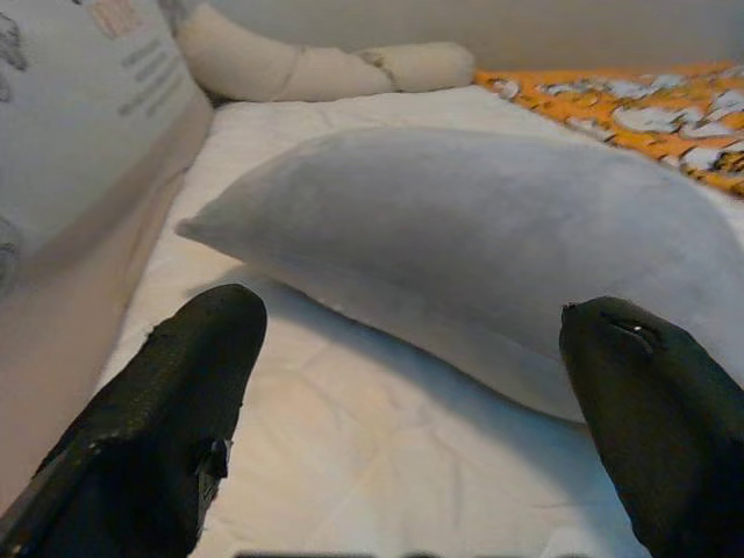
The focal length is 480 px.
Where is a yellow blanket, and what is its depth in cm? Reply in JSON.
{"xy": [678, 115], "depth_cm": 91.9}
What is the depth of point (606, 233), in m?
0.258
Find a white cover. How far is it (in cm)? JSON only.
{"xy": [370, 448], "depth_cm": 30.5}
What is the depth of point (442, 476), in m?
0.293
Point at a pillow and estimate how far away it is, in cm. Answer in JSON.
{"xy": [448, 238], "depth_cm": 27.9}
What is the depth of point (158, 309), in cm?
43.4
